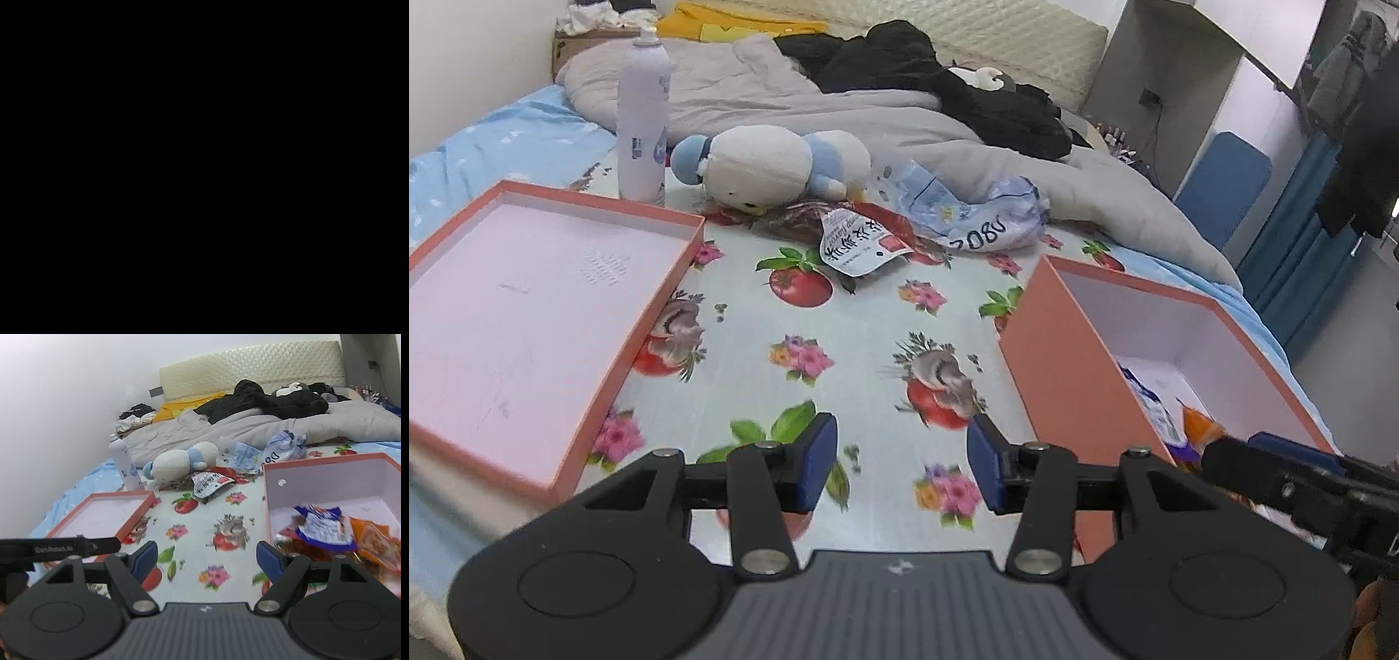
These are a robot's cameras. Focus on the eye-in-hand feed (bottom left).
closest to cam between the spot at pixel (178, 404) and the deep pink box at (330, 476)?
The deep pink box at (330, 476), by the look of it.
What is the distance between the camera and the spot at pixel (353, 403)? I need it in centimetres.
The depth is 85.8 cm.
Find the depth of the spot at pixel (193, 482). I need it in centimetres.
65.4 cm.
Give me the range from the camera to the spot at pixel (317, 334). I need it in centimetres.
Somewhere near 132.2 cm.
